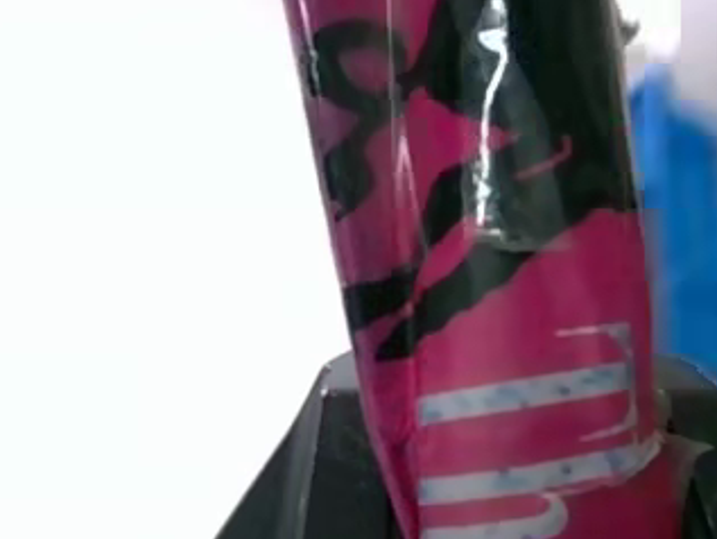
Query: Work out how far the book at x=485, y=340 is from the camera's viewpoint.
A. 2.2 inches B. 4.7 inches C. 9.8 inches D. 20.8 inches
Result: A
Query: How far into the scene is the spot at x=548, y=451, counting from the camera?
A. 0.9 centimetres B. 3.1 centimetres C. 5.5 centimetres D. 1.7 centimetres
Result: C
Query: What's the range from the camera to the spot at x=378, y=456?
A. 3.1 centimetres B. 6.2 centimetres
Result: B
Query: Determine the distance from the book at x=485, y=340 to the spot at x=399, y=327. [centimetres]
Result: 0.7 centimetres
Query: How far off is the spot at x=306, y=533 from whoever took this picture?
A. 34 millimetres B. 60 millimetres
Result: B
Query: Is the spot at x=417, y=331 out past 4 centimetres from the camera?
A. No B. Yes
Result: B
